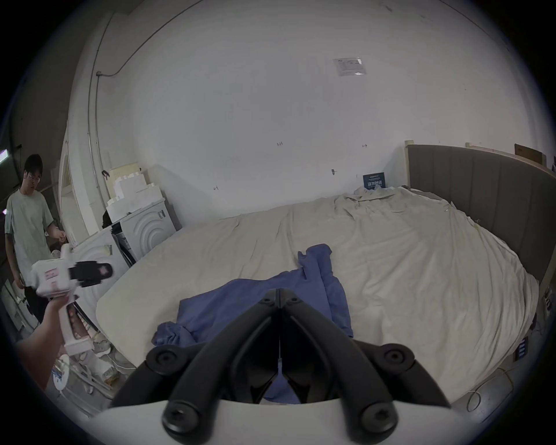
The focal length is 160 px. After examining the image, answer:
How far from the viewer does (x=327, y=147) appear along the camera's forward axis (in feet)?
3.501

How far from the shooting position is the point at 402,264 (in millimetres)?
381

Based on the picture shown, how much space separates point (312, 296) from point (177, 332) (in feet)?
1.287

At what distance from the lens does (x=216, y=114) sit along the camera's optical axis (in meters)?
1.100

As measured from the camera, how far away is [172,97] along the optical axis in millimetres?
1066

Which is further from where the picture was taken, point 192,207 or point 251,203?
point 192,207

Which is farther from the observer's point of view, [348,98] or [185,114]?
[185,114]

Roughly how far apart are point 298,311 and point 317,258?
0.455 metres

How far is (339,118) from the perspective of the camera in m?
0.961

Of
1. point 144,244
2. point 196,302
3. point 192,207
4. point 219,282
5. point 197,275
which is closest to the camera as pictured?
point 196,302

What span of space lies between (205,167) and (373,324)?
1510mm

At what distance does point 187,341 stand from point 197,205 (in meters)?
1.378

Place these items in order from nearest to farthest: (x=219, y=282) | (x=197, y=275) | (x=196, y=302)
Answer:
(x=196, y=302)
(x=219, y=282)
(x=197, y=275)

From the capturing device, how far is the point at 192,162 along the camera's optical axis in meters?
1.314

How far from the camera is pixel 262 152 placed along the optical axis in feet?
3.843

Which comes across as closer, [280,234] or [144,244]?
[280,234]

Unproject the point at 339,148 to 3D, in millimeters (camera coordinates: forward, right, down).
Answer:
(1052, 439, -529)

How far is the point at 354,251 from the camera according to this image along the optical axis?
0.513 m

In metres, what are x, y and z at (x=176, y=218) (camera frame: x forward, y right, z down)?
(1.607, -1.124, -0.042)

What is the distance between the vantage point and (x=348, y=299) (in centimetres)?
35.5

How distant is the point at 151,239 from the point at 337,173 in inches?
65.07

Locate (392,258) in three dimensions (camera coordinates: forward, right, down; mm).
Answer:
(418, 353, 110)

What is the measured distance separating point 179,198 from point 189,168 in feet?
1.204
